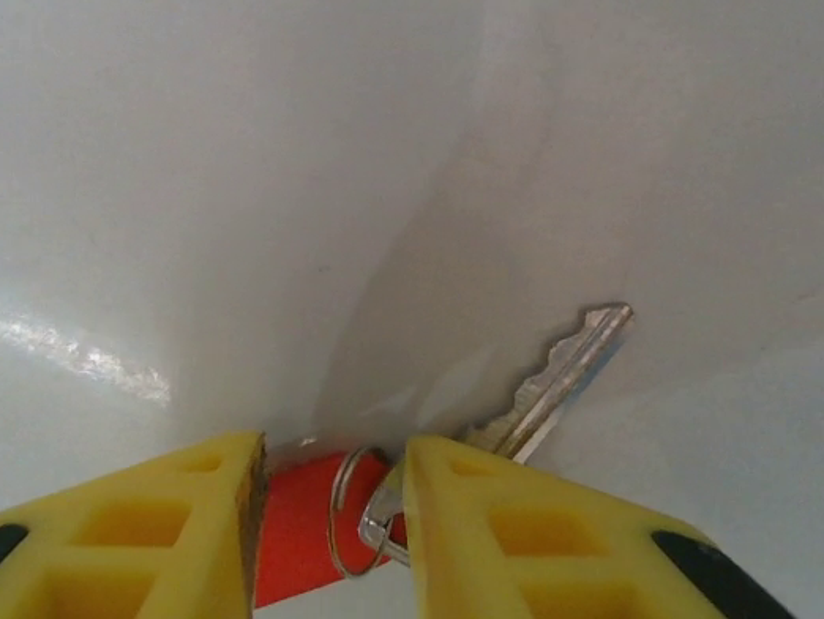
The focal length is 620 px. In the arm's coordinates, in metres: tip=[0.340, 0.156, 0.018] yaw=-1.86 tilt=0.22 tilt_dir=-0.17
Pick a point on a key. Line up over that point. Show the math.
Key: at (512, 436)
Where the gripper would land: (337, 451)
Gap right in the picture ~ 0.027 m
Gap up in the picture ~ 0.004 m
Picture right, in the arm's axes = (cos(yaw), sin(yaw)) = (cos(-1.86), sin(-1.86)) = (-0.285, -0.958)
Picture up, in the arm's axes = (-sin(yaw), cos(yaw)) = (0.958, -0.285)
Move = gap right * picture right + gap up * picture up = 0.027 * (-0.285, -0.958) + 0.004 * (0.958, -0.285) = (-0.004, -0.027) m
Target = tip + move = (0.340, 0.156) + (-0.004, -0.027) = (0.336, 0.129) m
Length of the move = sqrt((-0.004)**2 + (-0.027)**2) = 0.027 m
Lined up before the move (within 0.02 m)? 0.027 >= 0.02, so no
